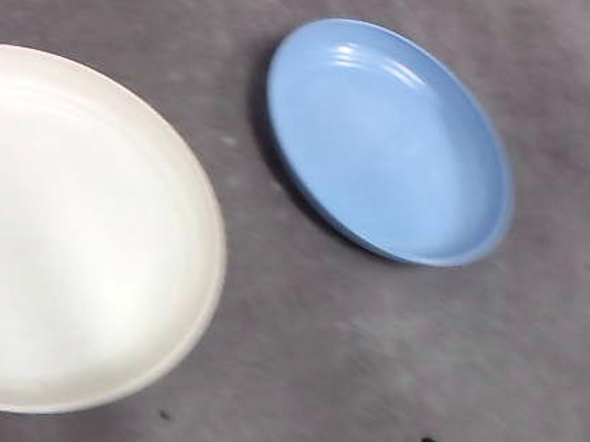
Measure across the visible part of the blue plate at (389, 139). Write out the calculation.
Real span ≈ 20.7 cm
Edge pixels: (282, 40), (490, 249)
Span in the image = √((490 - 282)² + (249 - 40)²) = 295 px
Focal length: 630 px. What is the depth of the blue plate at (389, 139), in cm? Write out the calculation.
Depth = focal length · real span / span in the image = 630 · 20.7 / 295 = 44.2 cm
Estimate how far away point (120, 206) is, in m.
0.36
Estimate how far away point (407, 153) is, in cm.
48.2
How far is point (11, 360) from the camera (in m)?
0.31
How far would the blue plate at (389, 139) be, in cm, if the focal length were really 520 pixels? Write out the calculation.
Depth = focal length · real span / span in the image = 520 · 20.7 / 295 = 36.5 cm
